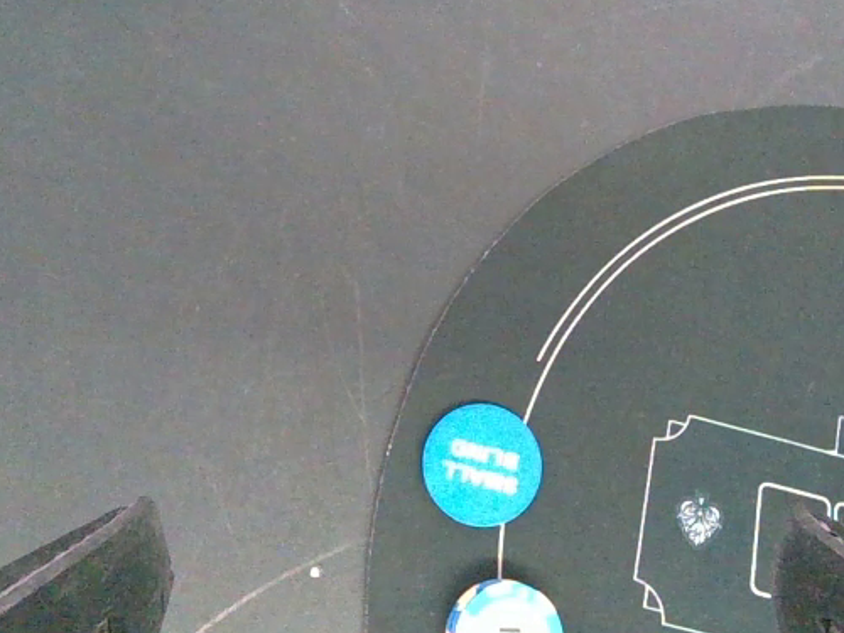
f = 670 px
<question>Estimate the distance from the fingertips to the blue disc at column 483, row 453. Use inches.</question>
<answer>Around 6.8 inches to the blue disc at column 483, row 453.</answer>
